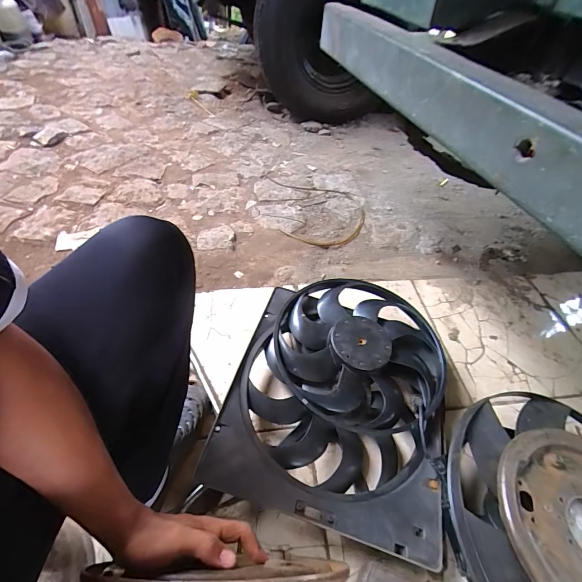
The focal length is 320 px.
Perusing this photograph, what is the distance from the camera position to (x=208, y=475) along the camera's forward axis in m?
0.54

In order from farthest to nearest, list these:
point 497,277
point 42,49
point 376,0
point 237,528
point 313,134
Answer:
point 42,49 → point 313,134 → point 497,277 → point 376,0 → point 237,528

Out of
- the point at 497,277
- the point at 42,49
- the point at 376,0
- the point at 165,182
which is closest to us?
the point at 376,0

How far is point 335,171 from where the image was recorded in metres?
1.29

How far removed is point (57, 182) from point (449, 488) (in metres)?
1.34

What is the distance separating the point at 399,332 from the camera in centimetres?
74.6

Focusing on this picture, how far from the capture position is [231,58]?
6.399 feet

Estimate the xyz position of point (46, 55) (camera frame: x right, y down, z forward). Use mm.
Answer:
(-1223, -1181, 1625)

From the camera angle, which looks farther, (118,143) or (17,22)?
(17,22)

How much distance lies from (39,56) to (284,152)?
1.38m

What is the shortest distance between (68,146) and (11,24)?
1007 mm

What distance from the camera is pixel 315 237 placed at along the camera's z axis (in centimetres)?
107.7

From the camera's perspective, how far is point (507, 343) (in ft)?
2.68

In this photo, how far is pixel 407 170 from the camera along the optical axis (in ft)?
4.31

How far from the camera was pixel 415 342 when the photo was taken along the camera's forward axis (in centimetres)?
73.7

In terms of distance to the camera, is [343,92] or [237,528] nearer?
[237,528]

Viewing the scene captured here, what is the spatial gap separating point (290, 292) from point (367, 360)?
0.813 ft

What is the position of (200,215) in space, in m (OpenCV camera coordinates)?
(-0.303, -0.251, 1.083)

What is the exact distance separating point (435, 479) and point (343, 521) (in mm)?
183

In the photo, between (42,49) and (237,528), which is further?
(42,49)

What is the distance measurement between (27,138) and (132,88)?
2.054 feet

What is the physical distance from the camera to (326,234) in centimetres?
109.2

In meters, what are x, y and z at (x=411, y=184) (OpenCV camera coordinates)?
(0.466, -0.412, 1.250)
